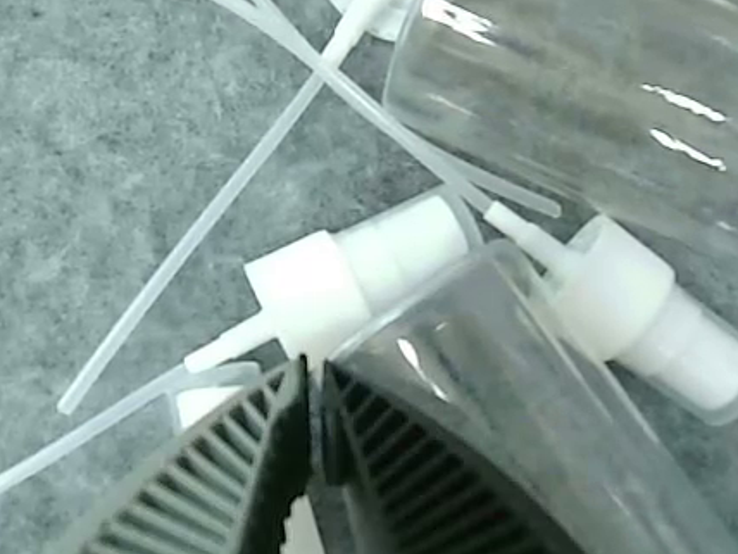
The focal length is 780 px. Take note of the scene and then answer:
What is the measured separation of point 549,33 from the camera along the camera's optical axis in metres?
0.134

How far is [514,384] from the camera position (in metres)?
0.128

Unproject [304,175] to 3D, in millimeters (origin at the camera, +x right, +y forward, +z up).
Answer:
(-12, 146, 19)

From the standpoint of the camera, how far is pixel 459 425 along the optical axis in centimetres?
12.8

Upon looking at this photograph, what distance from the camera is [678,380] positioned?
0.443ft

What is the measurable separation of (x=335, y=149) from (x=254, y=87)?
0.020 m

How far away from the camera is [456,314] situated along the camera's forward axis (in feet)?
0.427

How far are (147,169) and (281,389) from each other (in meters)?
0.052

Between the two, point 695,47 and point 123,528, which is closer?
point 123,528

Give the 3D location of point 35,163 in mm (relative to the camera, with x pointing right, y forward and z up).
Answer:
(-62, 146, 21)

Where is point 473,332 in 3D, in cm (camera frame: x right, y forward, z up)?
(1.7, 13.0, -0.9)

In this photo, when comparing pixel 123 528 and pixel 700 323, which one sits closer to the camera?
pixel 123 528

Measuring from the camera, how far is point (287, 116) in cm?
14.7

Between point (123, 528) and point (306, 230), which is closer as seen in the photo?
point (123, 528)

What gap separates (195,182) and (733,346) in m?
0.100

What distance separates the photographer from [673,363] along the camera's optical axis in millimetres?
133

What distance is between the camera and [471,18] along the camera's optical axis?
0.135 meters

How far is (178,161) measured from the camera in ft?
0.480

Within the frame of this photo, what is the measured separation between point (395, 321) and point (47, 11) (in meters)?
0.090

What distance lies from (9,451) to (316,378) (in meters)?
0.055

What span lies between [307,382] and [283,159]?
0.042m
